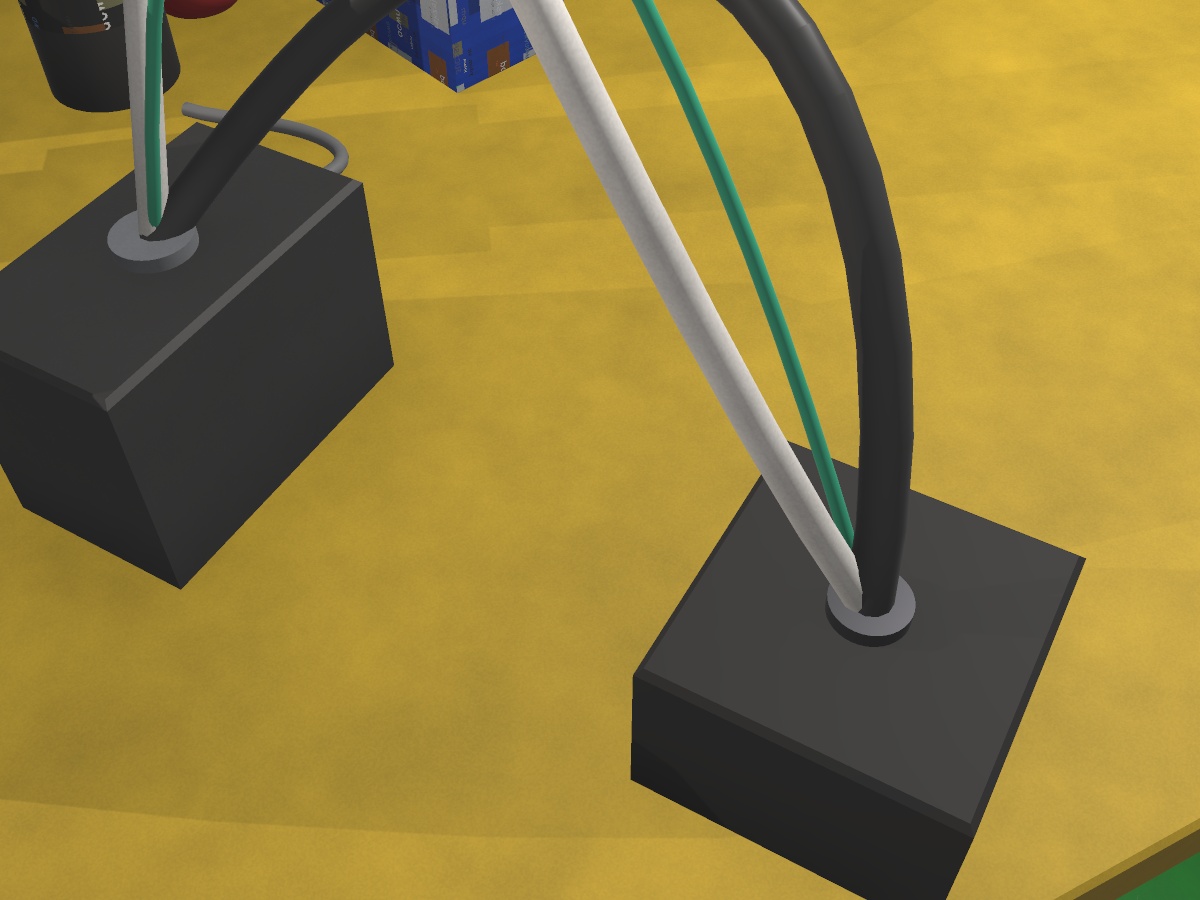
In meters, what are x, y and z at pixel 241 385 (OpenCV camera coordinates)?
(-0.112, -0.020, 0.412)

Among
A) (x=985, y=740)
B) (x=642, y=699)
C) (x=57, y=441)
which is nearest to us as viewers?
(x=985, y=740)

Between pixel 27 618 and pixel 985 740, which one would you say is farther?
pixel 27 618

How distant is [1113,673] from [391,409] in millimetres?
258

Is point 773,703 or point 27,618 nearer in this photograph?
point 773,703

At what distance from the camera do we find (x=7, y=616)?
16.53 inches

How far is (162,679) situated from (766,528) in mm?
190

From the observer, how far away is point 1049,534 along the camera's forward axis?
0.439 m

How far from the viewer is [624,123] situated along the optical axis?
597mm

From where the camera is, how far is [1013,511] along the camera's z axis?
0.446 m

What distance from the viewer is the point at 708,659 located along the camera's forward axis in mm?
338

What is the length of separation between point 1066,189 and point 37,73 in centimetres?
47.5

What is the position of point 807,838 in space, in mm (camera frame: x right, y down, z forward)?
(55, 102, 348)

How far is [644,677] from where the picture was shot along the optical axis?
336mm

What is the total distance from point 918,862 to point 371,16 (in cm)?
26.3

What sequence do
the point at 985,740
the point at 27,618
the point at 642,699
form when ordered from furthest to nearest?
the point at 27,618, the point at 642,699, the point at 985,740

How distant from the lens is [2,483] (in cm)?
45.7

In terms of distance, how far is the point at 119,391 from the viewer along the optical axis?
14.37 inches

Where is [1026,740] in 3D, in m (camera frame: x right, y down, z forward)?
(0.125, 0.085, 0.388)

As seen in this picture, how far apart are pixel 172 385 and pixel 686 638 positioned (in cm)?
16.6

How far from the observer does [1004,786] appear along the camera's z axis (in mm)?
378

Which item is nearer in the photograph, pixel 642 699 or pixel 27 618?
pixel 642 699

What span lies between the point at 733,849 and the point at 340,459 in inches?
7.61
